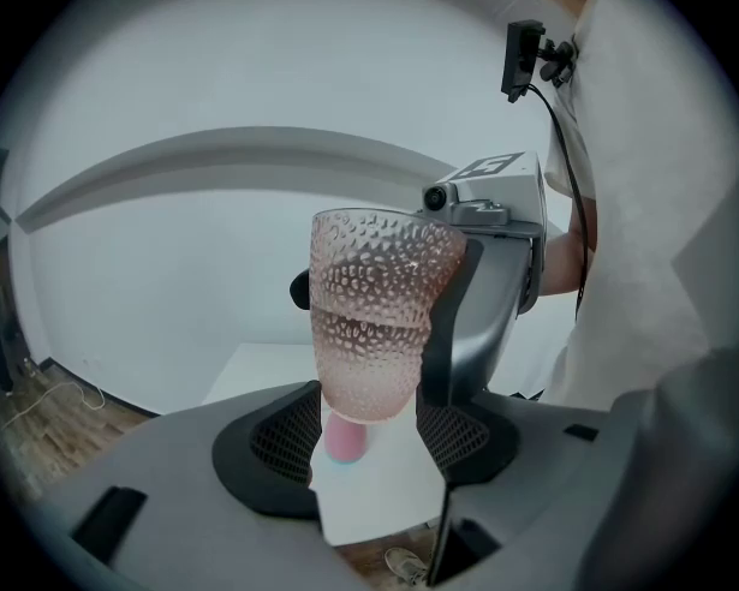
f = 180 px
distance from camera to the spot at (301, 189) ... 56.3 centimeters
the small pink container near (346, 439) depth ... 26.3 centimeters
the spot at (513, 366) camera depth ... 119.8 centimeters
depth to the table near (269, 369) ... 51.2 centimeters
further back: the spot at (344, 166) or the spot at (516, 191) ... the spot at (344, 166)
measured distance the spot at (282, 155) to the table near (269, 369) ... 72.8 centimeters
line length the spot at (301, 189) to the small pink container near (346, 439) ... 71.8 centimeters
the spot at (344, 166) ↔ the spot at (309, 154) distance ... 13.3 centimeters
